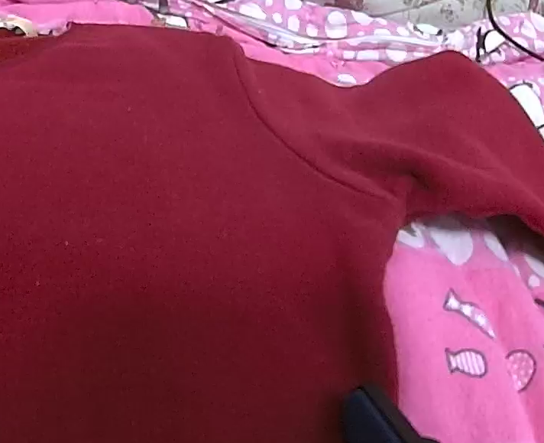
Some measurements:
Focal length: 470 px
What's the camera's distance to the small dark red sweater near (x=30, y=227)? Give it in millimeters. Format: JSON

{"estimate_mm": 124}

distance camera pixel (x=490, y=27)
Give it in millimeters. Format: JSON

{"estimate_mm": 367}

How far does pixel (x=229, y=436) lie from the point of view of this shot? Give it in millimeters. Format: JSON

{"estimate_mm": 95}

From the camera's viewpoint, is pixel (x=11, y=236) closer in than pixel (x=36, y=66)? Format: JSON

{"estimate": true}

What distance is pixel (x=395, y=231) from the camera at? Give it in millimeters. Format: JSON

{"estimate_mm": 155}

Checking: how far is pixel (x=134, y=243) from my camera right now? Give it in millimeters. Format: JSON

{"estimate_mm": 129}

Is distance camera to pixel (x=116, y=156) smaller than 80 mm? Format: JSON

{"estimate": false}

